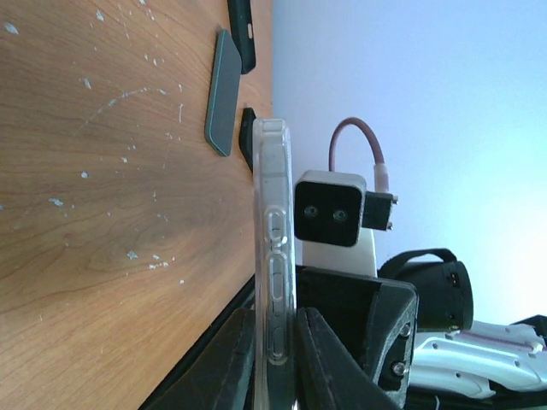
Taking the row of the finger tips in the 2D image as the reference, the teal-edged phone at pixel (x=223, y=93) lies above it.
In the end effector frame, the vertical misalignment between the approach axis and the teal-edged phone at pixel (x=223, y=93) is 0.025 m up.
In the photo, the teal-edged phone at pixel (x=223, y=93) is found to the left of the gripper.
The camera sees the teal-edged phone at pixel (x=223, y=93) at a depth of 0.411 m.
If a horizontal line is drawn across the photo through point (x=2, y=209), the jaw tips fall below it.
